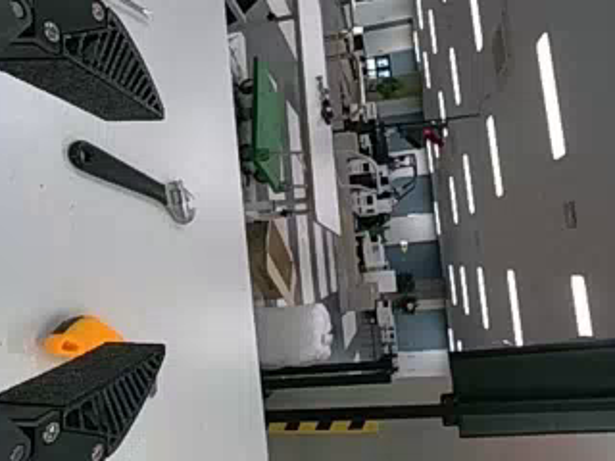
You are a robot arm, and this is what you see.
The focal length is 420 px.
Prompt: I'd like to know the distance between the spot at x=312, y=33 and the wrench located at x=125, y=175.
Response: 62.1in

Prompt: Estimate the camera's range to the spot at x=8, y=204.
Response: 10.9in

Prompt: In this image, which is closer: the spot at x=68, y=314 or the wrench located at x=125, y=175?
Response: the spot at x=68, y=314

Prompt: quick q: the spot at x=364, y=396 under 200in from the cam?
Response: yep

Prompt: The spot at x=191, y=175 — depth?
Response: 21.3in

Prompt: How far do you reckon the spot at x=191, y=175 is from the spot at x=364, y=396?
Response: 93.6in

